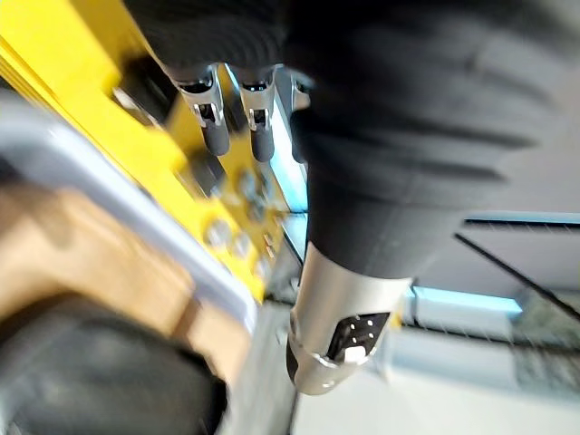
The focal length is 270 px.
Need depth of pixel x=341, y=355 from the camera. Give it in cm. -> 10.3cm.
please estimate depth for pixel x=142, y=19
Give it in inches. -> 3.1in.
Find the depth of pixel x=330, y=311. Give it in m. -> 0.090m.
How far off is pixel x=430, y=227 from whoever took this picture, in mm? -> 65mm.
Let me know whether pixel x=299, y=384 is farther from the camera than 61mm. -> Yes.
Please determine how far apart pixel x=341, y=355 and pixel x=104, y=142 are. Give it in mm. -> 445mm.
